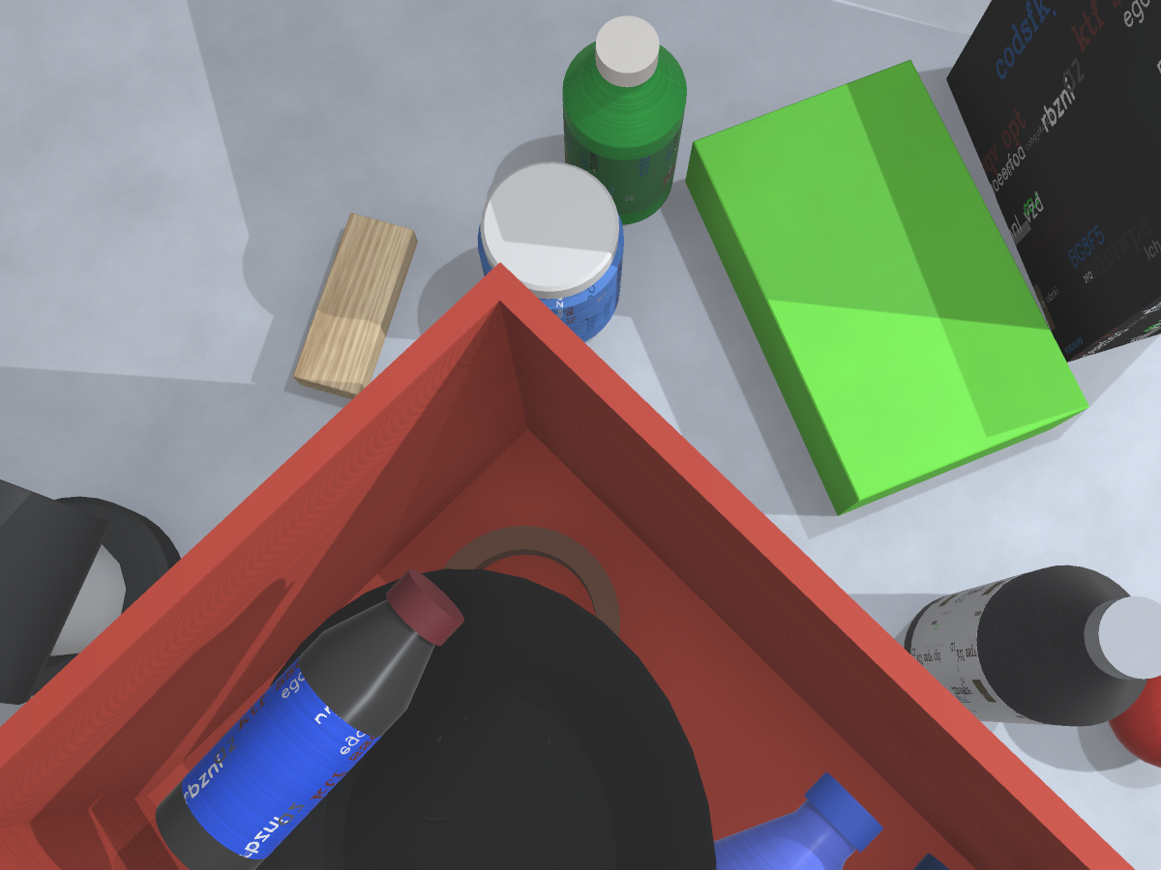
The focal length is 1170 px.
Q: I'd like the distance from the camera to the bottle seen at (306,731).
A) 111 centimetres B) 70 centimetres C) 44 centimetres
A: C
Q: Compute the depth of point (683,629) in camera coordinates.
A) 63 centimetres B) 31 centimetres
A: A
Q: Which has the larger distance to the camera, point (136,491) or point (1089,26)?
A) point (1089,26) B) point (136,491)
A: B
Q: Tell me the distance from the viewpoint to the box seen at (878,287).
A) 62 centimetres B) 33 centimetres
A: A
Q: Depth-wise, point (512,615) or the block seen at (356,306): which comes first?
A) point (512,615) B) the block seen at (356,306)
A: A
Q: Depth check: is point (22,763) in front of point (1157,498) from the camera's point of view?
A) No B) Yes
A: B
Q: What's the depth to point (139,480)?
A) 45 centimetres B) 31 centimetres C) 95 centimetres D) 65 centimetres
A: D
